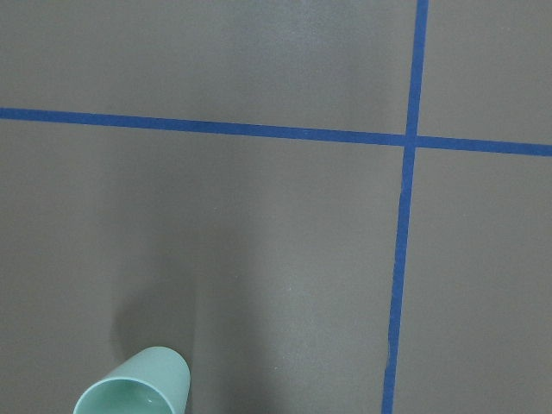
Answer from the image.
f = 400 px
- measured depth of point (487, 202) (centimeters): 35.3
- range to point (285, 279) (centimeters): 35.9
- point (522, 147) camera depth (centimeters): 35.0
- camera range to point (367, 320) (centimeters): 35.9
